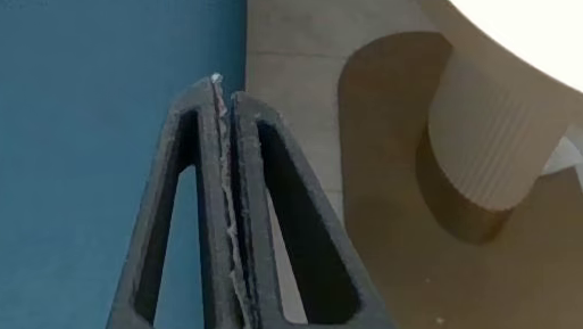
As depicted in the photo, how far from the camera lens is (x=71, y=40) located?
794 mm

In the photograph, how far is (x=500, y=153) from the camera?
1084 mm

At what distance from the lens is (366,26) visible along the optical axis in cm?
159.9

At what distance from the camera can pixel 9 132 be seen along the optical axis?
700mm

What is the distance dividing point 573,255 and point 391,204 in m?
0.283

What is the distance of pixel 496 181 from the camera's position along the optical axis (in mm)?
1126

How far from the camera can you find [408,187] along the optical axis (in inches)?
51.37

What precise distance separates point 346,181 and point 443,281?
22.6 centimetres

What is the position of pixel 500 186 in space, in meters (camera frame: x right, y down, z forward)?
(0.291, 0.029, 1.134)

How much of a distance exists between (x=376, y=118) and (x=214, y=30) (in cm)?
61.1

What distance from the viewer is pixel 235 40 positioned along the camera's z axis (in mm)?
858

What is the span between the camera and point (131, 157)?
702 millimetres

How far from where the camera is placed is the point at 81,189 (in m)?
0.671

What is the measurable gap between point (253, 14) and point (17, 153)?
97.4 centimetres

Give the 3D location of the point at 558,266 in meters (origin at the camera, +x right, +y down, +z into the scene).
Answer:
(0.403, 0.156, 1.246)

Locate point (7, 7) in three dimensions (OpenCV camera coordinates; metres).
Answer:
(-0.331, -0.184, 0.819)
